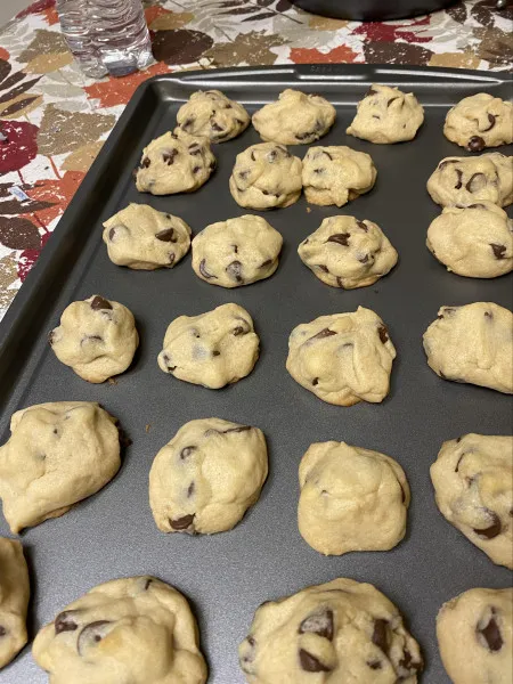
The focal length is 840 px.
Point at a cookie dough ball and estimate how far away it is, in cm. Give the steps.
Position in the image: (208, 477)
Endpoints: (156, 524), (258, 429)
Apparent span = √((258 − 156)² + (524 − 429)²) = 139 px
Actual span ≈ 5.2 cm
Distance = focal length × actual span ÷ apparent span = 840 × 5.2 ÷ 139 = 31.4 cm
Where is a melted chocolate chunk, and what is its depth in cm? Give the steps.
Position in the image: (490, 633)
Endpoints: (491, 609), (494, 652)
Apparent span = √((494 − 491)² + (652 − 609)²) = 43 px
Actual span ≈ 1.4 cm
Distance = focal length × actual span ÷ apparent span = 840 × 1.4 ÷ 43 = 27.3 cm
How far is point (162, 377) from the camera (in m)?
0.353
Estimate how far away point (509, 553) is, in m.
0.293
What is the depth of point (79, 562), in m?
0.311
